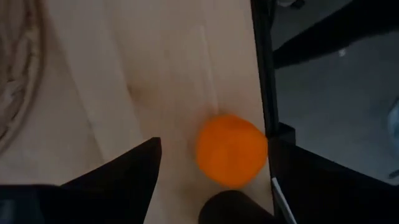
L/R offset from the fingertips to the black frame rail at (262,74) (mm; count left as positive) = -73
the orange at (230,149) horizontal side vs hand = right
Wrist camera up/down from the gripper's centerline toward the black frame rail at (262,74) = up
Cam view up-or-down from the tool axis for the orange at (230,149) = down
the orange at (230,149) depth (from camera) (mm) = 223
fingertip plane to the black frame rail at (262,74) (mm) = 182
